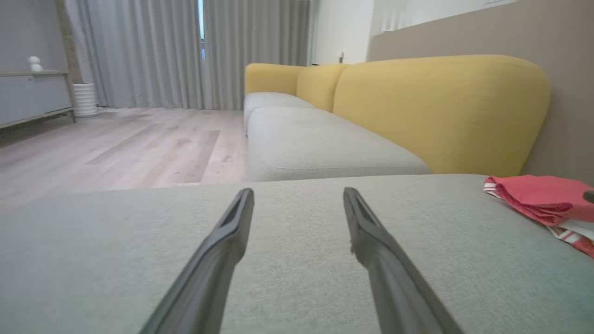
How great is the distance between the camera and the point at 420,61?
34.96 inches

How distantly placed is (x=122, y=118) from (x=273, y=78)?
175.0 centimetres

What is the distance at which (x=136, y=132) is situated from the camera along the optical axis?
2.000 m

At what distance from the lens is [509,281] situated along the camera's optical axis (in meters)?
0.228

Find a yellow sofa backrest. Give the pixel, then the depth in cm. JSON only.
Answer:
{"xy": [441, 106], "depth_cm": 73.1}

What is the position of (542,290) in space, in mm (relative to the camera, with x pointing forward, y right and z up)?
(221, 258, -119)

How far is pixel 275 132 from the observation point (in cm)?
85.3

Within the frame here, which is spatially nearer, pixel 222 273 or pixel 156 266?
pixel 222 273

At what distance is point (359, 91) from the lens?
126.4 cm

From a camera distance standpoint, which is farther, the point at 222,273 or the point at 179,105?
the point at 179,105

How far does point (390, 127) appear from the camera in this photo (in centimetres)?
98.3

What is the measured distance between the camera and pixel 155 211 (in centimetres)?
31.2

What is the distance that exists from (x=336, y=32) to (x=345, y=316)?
8.748 feet

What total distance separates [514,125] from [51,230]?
1045 millimetres

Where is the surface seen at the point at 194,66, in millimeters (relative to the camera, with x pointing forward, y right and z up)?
(3146, -1432, 1550)

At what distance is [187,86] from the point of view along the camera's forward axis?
10.580 feet

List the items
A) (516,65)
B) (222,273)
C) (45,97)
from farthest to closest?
(45,97), (516,65), (222,273)

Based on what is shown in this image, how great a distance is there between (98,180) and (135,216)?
1.186m
